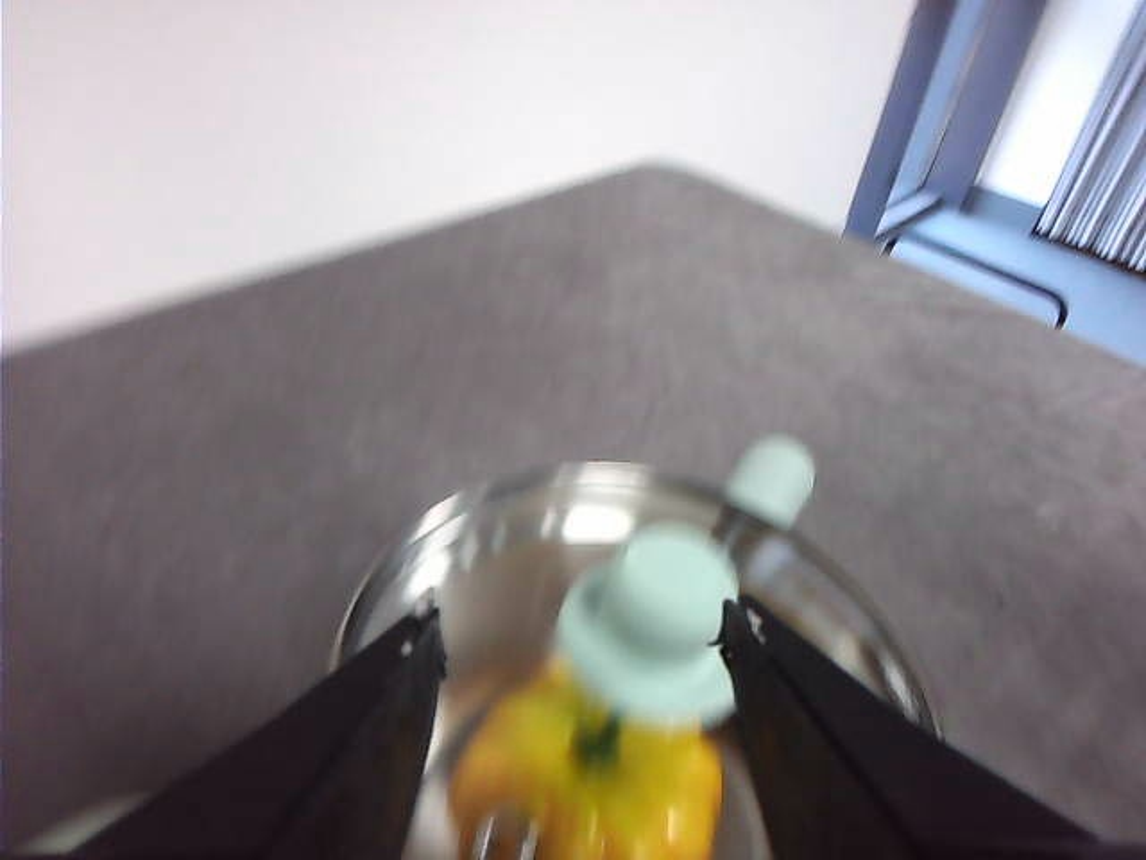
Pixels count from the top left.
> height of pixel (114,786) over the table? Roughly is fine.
0 centimeters
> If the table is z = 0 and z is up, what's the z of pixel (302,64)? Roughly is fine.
14 centimeters
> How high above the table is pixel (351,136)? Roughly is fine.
9 centimeters
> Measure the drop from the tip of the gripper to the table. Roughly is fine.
22 centimeters
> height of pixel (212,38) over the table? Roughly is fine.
16 centimeters
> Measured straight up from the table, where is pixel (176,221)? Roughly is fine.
5 centimeters
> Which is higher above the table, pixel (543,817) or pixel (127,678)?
pixel (543,817)
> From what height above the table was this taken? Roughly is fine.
33 centimeters
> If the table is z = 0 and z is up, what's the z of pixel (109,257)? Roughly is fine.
4 centimeters
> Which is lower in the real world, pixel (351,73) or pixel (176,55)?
pixel (351,73)
